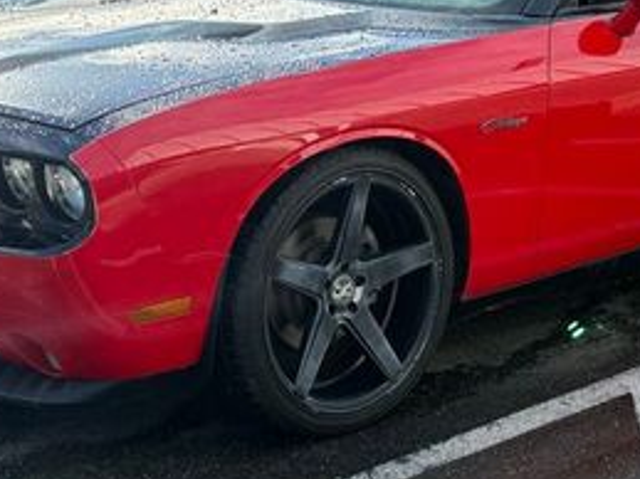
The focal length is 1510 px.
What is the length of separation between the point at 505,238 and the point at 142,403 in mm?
1114

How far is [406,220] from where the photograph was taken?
393 cm

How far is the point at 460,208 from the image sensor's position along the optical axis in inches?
158

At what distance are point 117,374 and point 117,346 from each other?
0.28ft

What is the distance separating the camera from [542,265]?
4288 millimetres

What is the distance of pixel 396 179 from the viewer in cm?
383

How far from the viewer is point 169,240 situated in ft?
11.2

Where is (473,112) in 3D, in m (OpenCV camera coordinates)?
(0.40, -0.33, 3.95)

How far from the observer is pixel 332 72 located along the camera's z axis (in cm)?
372

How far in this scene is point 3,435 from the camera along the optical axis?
397cm

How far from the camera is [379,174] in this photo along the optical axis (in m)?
3.79

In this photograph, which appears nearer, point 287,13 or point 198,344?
point 198,344

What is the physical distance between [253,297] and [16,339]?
21.6 inches

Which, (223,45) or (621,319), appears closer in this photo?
(223,45)

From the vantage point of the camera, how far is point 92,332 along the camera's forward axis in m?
3.39

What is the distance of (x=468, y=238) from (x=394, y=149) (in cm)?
37

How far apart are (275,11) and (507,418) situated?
132cm

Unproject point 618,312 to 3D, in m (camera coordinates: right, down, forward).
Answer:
(0.98, 0.24, 4.91)

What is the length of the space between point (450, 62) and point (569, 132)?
0.47 metres

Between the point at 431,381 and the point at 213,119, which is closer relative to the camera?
the point at 213,119

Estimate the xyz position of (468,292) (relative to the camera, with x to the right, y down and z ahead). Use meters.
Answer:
(0.41, 0.14, 4.14)
